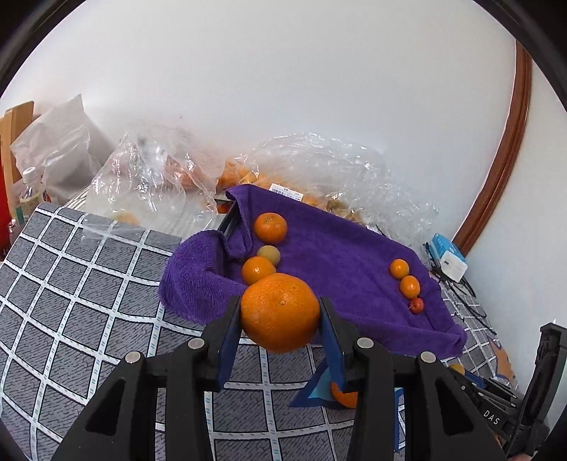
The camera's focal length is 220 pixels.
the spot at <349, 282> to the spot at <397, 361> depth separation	19.9 cm
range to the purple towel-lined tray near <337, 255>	30.6 cm
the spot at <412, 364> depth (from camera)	6.3 cm
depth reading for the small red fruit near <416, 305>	25.3 cm
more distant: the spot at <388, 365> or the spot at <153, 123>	the spot at <153, 123>
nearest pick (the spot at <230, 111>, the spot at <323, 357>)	the spot at <323, 357>
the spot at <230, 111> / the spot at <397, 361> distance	45.1 cm
